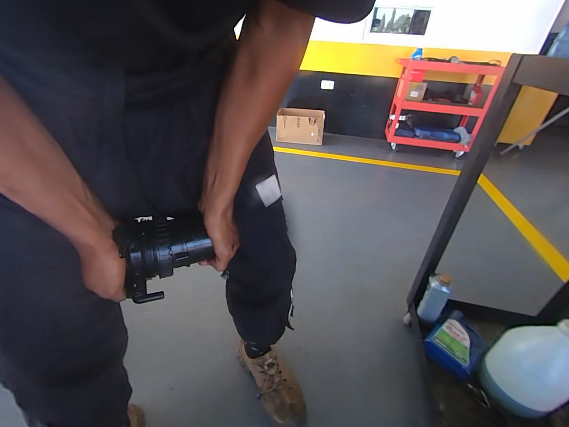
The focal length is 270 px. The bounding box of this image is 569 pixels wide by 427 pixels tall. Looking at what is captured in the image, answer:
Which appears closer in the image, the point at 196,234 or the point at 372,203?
the point at 196,234

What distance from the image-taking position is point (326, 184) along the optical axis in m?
2.450

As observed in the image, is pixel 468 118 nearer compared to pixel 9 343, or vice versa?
pixel 9 343

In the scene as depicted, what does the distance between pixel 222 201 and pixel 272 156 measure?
0.125 metres

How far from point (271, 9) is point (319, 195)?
7.084 ft

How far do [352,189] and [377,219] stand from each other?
16.53 inches

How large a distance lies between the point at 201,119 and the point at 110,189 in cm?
16.4

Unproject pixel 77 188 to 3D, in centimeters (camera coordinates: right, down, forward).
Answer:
(-24.3, -3.0, 31.2)

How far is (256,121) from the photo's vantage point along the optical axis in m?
0.354

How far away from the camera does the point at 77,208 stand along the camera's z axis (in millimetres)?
308

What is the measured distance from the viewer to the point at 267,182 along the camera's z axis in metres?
0.440

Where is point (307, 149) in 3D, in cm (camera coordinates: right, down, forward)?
(23.4, -64.7, 265.5)

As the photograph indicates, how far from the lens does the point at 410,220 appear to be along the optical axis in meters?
1.715

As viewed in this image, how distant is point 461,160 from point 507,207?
0.528 meters

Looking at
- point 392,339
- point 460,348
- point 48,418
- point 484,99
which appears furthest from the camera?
point 484,99

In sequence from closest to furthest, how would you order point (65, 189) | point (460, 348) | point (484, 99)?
point (65, 189)
point (460, 348)
point (484, 99)

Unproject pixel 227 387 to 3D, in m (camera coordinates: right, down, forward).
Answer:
(-0.171, 0.528, 0.805)

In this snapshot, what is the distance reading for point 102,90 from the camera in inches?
12.65

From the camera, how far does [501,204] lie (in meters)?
1.910

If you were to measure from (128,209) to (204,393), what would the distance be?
2.171ft

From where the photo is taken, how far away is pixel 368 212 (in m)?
2.067

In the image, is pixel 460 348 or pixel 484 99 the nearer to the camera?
pixel 460 348

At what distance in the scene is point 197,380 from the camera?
0.809 metres
